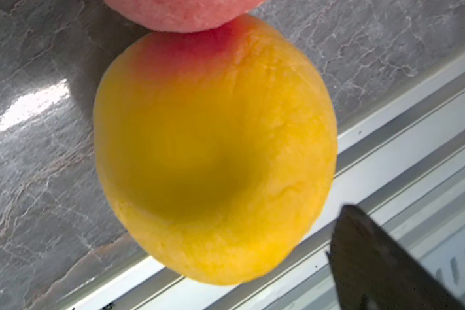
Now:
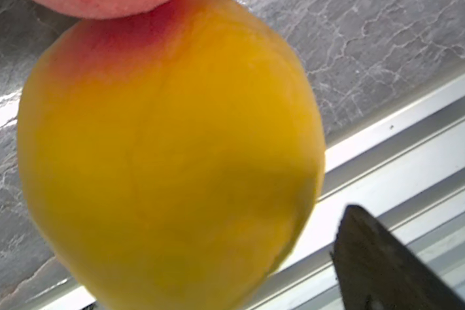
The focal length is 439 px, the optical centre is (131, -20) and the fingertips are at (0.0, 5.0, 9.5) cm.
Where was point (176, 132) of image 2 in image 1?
[247, 117]
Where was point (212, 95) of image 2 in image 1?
[271, 91]
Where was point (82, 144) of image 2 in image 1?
[174, 129]
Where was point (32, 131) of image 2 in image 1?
[119, 123]
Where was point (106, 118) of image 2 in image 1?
[194, 108]
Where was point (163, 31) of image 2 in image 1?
[226, 43]
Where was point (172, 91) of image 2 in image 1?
[243, 88]
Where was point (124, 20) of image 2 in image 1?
[192, 35]
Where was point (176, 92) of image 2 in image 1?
[245, 88]
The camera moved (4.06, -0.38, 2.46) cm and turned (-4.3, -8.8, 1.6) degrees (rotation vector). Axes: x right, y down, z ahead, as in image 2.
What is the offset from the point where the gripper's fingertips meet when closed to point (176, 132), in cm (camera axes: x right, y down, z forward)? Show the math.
Match in image 1: (247, 117)
Lens distortion: small
Without the rotation = (247, 117) rotated by (4.3, 8.8, -1.6) degrees = (323, 84)
Parallax in x = 323 − 176 = 147 px
Pixels from centre = 323 − 131 = 192 px
Depth = (focal length × move right − pixels from centre × move ahead) ÷ parallax = (439 × 4.06 − 192 × 2.46) ÷ 147 = (1782.34 − 472.32) ÷ 147 = 1310.02 ÷ 147 = 8.9 cm
Right of the camera ≈ 0.9 cm
Down from the camera ≈ 2.9 cm
Offset = (right, down, depth) − fingertips = (0.9, 2.9, 8.9) − (0.0, 5.0, 9.5) = (0.9, -2.1, -0.6) cm
Would closing now pinch that exact spot? no
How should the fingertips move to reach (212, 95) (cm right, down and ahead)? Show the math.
Match in image 1: (271, 91)
Lens distortion: small
Without the rotation = (271, 91) rotated by (4.3, 8.8, -1.6) degrees = (350, 57)
Parallax in x = 350 − 212 = 138 px
Pixels from centre = 350 − 131 = 219 px
Depth = (focal length × move right − pixels from centre × move ahead) ÷ parallax = (439 × 4.06 − 219 × 2.46) ÷ 138 = (1782.34 − 538.74) ÷ 138 = 1243.6 ÷ 138 = 9.0 cm
Right of the camera ≈ 1.7 cm
Down from the camera ≈ 2.2 cm
Offset = (right, down, depth) − fingertips = (1.7, 2.2, 9.0) − (0.0, 5.0, 9.5) = (1.7, -2.8, -0.5) cm
Would closing now pinch that exact spot? no
